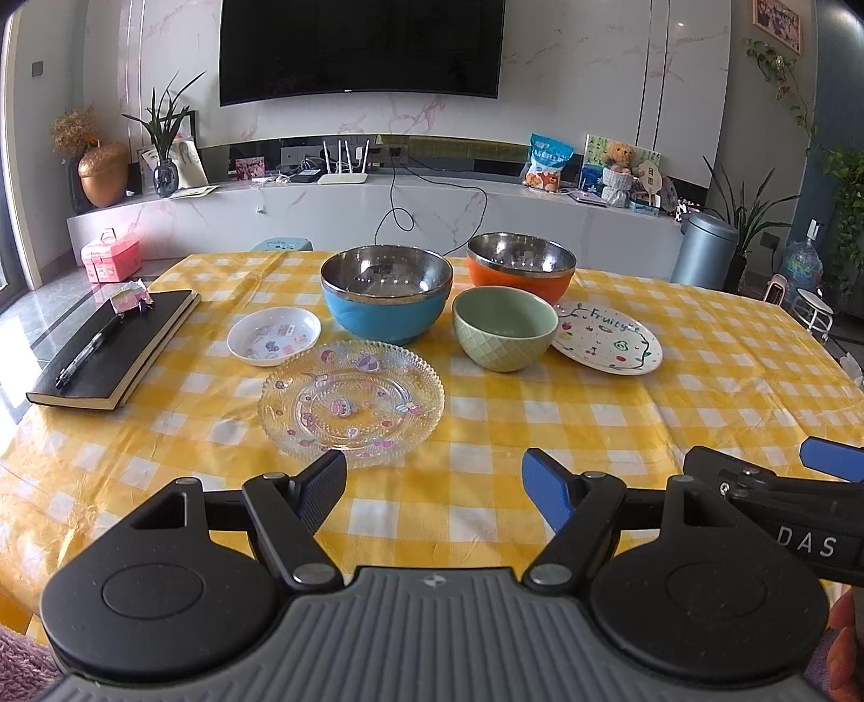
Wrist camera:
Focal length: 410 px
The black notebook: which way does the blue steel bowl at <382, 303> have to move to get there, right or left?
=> left
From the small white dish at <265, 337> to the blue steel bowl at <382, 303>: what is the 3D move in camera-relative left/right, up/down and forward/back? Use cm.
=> right by 13.0, up by 2.4, back by 5.7
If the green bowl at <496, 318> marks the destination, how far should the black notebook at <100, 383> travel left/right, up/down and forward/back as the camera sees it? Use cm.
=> right by 37.1, up by 6.4, forward by 12.2
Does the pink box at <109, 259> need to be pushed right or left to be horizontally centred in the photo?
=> right
